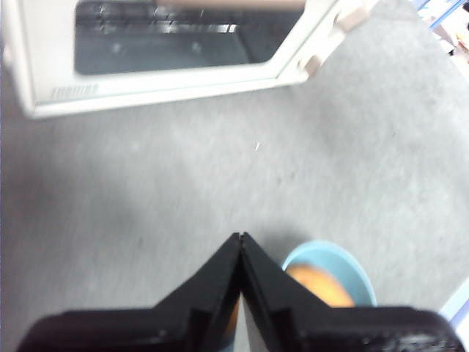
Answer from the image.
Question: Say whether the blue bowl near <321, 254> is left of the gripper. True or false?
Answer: False.

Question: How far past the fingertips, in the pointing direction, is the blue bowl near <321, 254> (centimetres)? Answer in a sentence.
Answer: The forward offset of the blue bowl near <321, 254> from the gripper's fingertips along the gripper's pointing direction is 20.8 cm.

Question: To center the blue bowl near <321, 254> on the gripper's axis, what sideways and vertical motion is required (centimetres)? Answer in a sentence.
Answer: Aligning the claw with the blue bowl near <321, 254> in the end effector's frame takes 8.8 cm right and 13.8 cm down.

